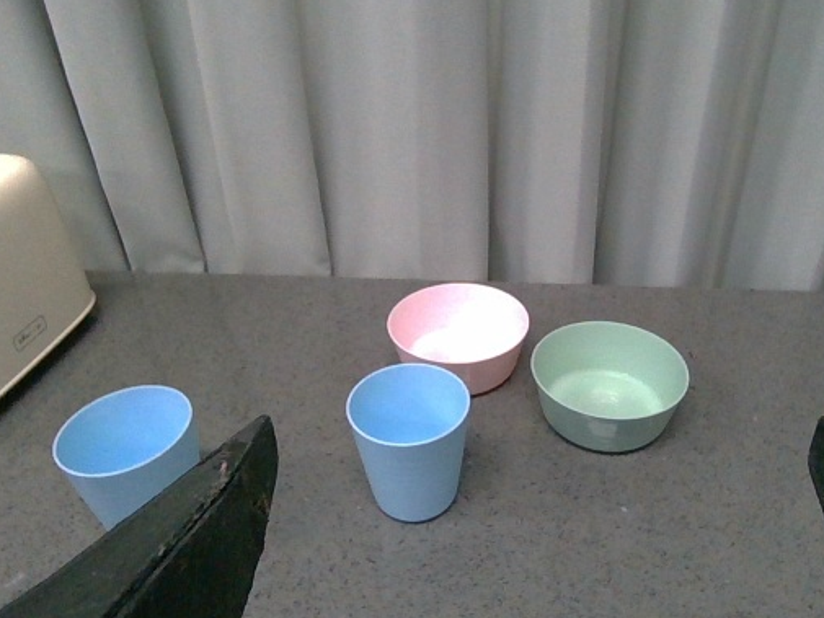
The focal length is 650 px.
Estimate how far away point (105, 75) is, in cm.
58.4
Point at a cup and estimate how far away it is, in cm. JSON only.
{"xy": [405, 410], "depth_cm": 45.1}
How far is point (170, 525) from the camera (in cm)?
7.3
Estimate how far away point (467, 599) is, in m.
0.380
